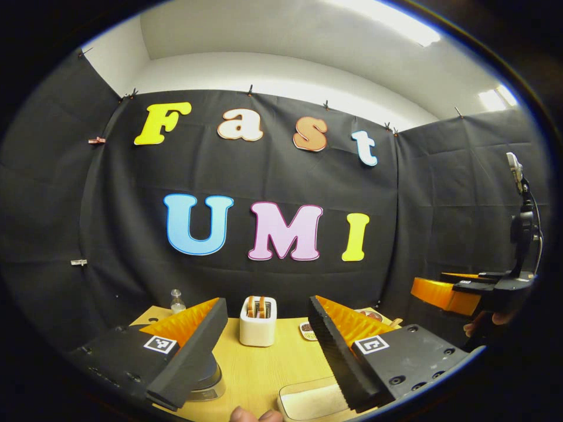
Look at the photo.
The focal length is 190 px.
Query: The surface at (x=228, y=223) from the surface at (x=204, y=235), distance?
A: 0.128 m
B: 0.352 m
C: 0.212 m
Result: A
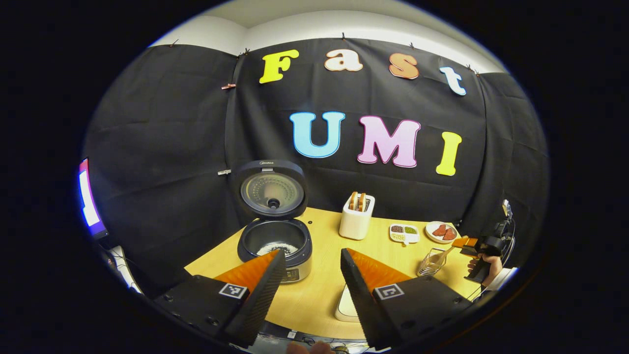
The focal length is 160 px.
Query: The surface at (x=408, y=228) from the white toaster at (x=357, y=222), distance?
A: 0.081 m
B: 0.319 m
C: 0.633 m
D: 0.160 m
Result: B
